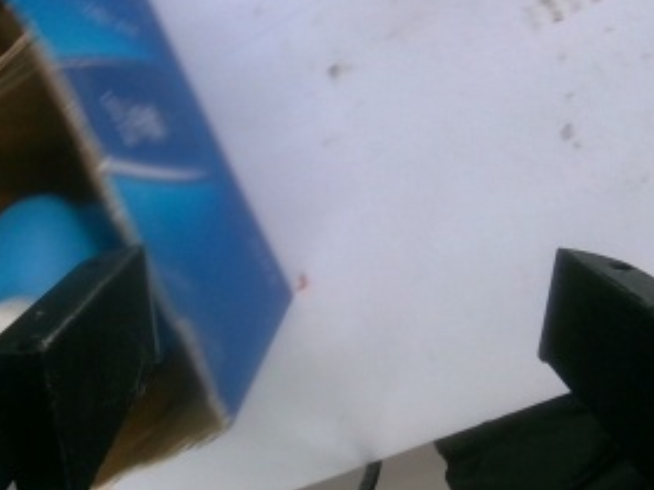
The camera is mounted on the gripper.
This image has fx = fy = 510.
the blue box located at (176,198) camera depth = 22 cm
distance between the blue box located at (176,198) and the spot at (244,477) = 25 cm
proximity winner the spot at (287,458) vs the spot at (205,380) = the spot at (205,380)
